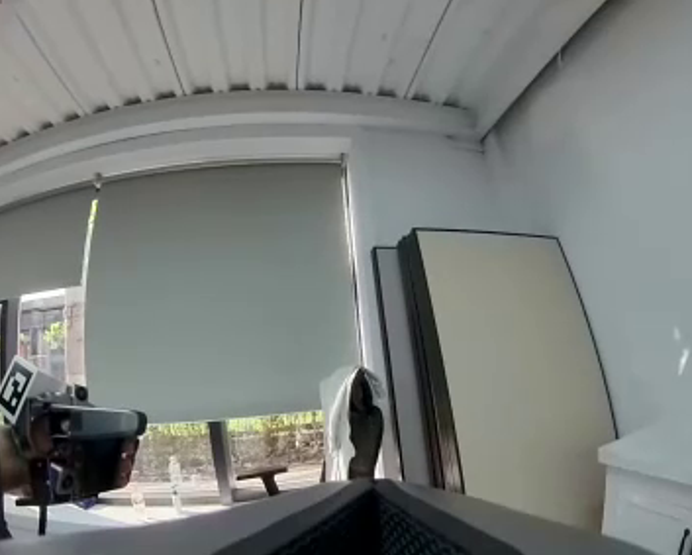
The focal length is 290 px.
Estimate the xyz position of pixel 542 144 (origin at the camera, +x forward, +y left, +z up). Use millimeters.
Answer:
(1601, -1198, 895)

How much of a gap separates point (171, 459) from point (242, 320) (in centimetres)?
101.5

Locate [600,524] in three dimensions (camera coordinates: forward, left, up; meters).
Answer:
(0.748, -1.150, -1.088)

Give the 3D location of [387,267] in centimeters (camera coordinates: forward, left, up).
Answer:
(161.9, -22.3, 5.7)

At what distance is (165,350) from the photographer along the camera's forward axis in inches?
63.54

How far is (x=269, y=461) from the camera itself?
5.262ft

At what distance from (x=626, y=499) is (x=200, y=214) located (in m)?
2.550

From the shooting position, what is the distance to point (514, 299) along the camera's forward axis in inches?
49.65

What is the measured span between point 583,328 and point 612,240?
0.480m

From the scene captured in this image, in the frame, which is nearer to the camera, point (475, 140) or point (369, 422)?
point (369, 422)

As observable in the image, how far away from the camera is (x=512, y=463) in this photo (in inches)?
35.52

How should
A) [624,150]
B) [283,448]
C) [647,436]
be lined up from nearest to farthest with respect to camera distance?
[647,436] → [624,150] → [283,448]

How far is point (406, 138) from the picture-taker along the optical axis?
6.787ft

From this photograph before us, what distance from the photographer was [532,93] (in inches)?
64.81

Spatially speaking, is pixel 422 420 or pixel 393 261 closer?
pixel 422 420

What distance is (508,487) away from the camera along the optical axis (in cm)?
85.7

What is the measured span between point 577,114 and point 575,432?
5.568 ft

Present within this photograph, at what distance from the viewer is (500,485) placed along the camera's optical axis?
0.861m

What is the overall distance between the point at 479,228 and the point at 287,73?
1606 millimetres

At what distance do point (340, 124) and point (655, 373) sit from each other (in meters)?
2.305

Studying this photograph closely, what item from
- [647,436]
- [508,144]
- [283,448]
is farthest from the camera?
[508,144]

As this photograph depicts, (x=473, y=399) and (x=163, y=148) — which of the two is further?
(x=163, y=148)

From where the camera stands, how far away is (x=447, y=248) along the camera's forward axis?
4.451 feet
